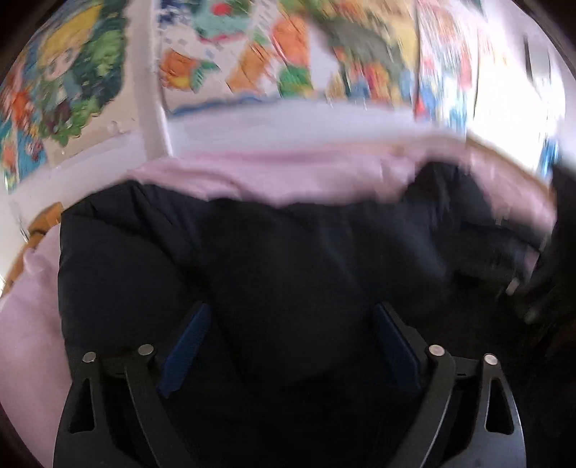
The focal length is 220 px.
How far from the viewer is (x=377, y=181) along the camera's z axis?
0.26 metres

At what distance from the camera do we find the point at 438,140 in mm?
445

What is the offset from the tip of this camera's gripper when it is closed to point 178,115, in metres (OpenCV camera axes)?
(-0.174, -0.231, 0.144)

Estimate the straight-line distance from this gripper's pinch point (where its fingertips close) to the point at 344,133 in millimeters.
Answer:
358

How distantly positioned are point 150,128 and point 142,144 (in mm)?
31

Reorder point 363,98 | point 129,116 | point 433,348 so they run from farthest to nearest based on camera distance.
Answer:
point 363,98, point 129,116, point 433,348

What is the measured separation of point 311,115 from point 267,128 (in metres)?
0.08

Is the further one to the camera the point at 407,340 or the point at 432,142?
the point at 432,142

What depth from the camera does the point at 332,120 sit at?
0.35 m

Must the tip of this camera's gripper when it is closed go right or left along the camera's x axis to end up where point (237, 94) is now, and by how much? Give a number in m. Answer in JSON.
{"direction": "left", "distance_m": 0.081}

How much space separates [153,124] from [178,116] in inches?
1.76

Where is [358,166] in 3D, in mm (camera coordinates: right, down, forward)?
(92, -101, 279)

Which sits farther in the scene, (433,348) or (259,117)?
(259,117)

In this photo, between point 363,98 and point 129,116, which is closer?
point 129,116

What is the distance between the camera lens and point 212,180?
220mm

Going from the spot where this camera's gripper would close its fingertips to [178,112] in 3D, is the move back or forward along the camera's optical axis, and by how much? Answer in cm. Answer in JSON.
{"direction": "forward", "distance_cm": 14.0}

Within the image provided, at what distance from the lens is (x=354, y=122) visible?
1.206 ft

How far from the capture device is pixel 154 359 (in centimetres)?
6.2

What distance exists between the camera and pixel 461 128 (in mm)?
438

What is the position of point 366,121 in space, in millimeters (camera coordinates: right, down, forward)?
(149, -235, 371)

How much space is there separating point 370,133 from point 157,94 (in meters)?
0.40

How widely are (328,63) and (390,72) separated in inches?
5.66

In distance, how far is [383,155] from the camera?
308 millimetres

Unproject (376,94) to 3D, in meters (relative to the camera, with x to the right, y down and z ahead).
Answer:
(0.168, -0.287, 0.341)

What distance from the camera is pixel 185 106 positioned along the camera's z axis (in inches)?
10.61

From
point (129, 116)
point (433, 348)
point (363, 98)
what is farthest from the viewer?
point (363, 98)

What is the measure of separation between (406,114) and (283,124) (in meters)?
0.28
